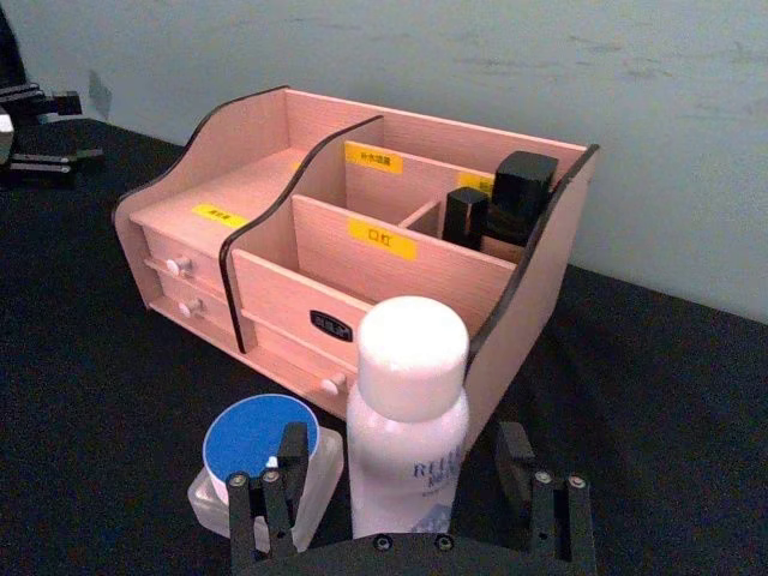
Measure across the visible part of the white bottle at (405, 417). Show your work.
True span ≈ 4.1 cm
Opposite edges: (347, 417), (468, 417)
Span in the image = 468 - 347 = 121 px
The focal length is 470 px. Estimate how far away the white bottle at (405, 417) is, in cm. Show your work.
Distance = focal length × true span / span in the image = 470 × 4.1 / 121 = 15.9 cm
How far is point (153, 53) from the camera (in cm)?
63.2
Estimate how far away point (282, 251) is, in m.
0.33
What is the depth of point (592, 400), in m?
0.31
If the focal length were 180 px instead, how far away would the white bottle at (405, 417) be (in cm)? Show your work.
Distance = focal length × true span / span in the image = 180 × 4.1 / 121 = 6.1 cm
